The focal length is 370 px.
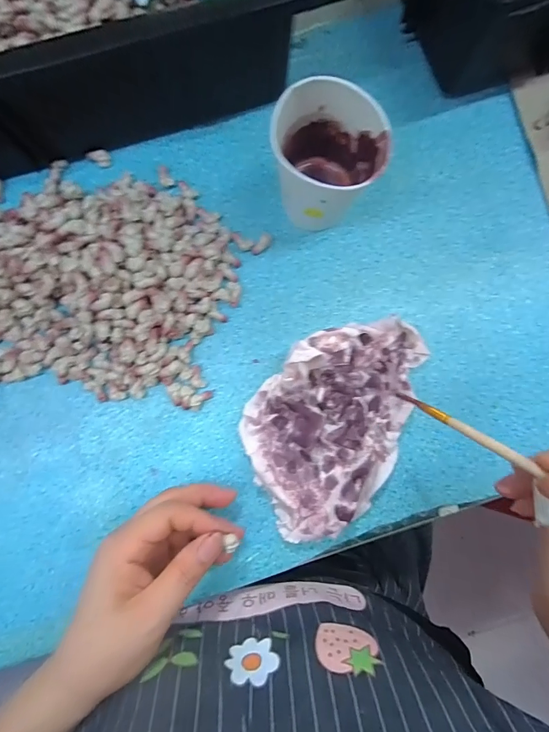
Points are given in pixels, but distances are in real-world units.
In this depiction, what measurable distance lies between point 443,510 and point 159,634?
0.23m

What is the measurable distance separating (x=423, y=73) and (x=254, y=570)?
437 mm

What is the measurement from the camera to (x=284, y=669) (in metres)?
0.23

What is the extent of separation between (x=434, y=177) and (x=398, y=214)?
0.143 feet

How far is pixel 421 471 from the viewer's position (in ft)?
0.99

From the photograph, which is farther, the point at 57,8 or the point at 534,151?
the point at 534,151

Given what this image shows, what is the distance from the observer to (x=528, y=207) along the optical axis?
0.31 meters

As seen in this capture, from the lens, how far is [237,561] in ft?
0.96

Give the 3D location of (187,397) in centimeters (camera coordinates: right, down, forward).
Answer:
(-6.9, 2.5, 29.1)

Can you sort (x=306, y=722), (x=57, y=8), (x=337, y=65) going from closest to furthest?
(x=306, y=722), (x=57, y=8), (x=337, y=65)

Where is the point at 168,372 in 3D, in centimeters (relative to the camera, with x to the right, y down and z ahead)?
(-8.2, 0.5, 28.4)

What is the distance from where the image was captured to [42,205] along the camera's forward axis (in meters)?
0.28

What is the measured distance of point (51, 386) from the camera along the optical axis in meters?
0.29

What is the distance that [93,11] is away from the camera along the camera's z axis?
0.26 meters

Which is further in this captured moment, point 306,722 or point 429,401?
point 429,401

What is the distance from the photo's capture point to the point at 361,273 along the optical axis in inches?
11.94

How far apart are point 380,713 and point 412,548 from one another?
0.929 ft

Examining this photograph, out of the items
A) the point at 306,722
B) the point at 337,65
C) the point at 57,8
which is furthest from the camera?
the point at 337,65

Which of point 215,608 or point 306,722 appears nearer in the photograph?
point 306,722

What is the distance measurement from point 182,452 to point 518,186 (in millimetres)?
358

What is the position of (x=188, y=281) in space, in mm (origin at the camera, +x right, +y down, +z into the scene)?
(-66, -65, 283)

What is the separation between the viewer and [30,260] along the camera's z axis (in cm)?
26.6

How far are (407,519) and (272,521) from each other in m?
0.11
